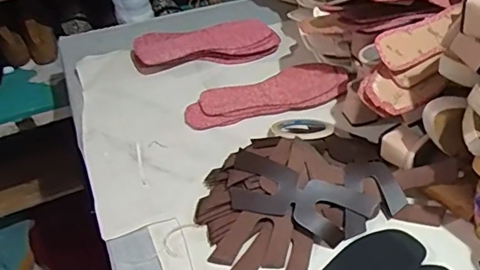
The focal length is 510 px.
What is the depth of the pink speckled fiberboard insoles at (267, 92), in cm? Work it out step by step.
Edge pixels: (184, 112), (349, 79)
Real size ≈ 29.0 cm
Apparent size = √((349 - 184)² + (112 - 79)²) = 168 px
Depth = focal length · real size / apparent size = 510 · 29.0 / 168 = 88.0 cm
